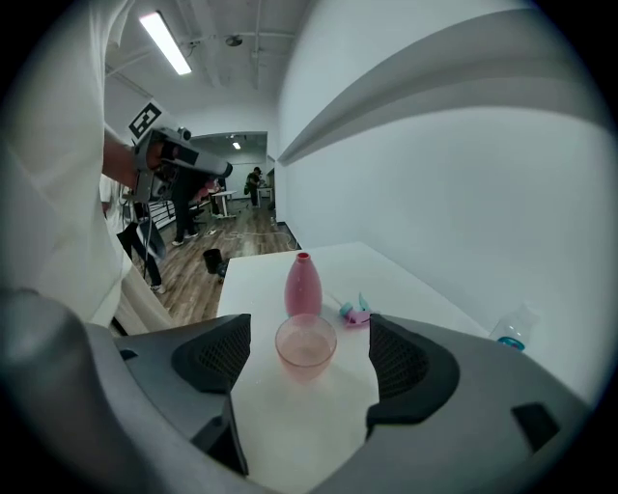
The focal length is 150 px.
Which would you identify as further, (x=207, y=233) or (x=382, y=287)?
(x=207, y=233)

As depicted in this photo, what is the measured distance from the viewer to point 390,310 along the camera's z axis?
32.0 cm

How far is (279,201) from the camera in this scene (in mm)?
3424

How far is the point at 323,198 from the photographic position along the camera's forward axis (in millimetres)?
1229

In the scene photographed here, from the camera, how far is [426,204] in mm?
404

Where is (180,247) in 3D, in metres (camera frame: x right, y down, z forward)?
(-2.438, 0.044, 2.329)

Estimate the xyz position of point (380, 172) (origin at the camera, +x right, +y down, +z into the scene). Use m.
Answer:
(0.342, -0.333, 0.584)

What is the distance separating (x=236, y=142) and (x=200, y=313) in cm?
564.5

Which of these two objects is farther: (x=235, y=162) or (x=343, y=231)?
(x=235, y=162)

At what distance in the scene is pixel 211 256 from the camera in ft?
5.363

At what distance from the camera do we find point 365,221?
2.427ft

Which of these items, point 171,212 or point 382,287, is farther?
point 171,212

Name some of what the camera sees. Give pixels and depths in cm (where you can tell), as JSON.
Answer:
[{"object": "clear bottle", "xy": [512, 331]}, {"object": "pink bottle", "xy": [301, 287], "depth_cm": 26.9}, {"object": "cup", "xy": [306, 343]}]

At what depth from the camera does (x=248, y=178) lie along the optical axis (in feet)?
15.491

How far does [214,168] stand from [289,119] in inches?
79.31

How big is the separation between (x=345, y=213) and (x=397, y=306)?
703 millimetres

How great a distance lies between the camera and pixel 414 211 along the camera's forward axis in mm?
454

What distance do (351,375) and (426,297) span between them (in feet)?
1.057
